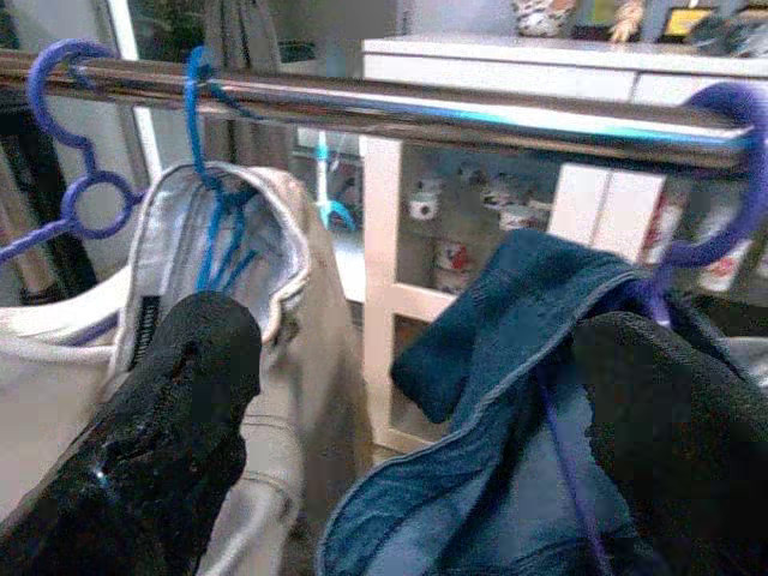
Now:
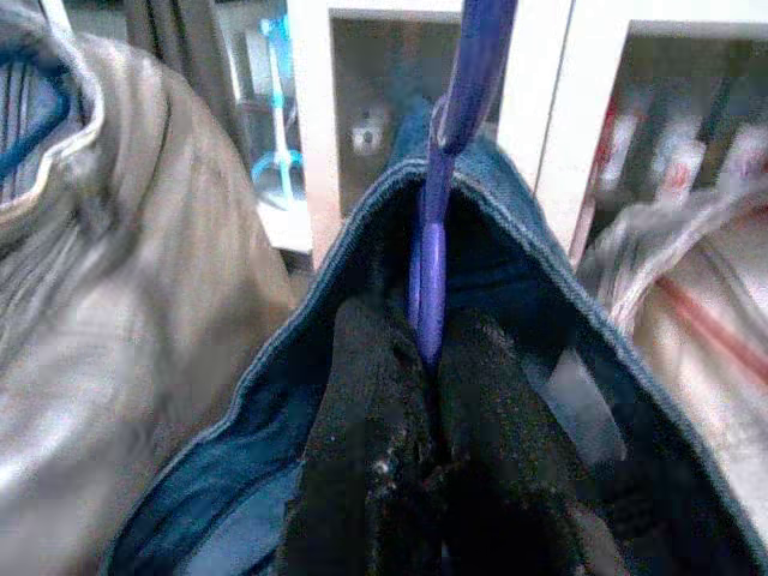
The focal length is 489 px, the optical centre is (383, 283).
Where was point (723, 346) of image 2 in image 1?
out of view
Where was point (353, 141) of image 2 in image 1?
[410, 212]
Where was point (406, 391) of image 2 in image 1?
on the gripper
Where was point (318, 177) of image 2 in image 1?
[378, 244]
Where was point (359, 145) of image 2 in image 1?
[416, 216]
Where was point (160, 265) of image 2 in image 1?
[297, 355]
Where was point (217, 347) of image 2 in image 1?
[325, 421]
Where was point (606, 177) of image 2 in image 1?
[652, 260]
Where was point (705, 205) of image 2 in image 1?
out of view
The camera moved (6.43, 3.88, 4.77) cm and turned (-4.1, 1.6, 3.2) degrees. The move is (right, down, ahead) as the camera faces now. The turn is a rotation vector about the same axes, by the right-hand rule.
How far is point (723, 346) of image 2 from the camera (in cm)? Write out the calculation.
In image 1: out of view, so can't triangulate
Depth ≈ 20.6 cm
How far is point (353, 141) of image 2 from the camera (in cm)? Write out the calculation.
In image 1: (410, 212)
Lens distortion: small
Corrected for the turn = (410, 212) rotated by (4.1, -1.6, -3.2) degrees = (392, 175)
Disparity in x = 392 - 353 = 39 px
Pixels from centre = 392 - 383 = 9 px
Depth = (focal length × move right - pixels from centre × move ahead) / disparity = (489 × 6.43 - 9 × 4.77) / 39 = (3144.27 - 42.93) / 39 = 3101.34 / 39 = 79.5 cm
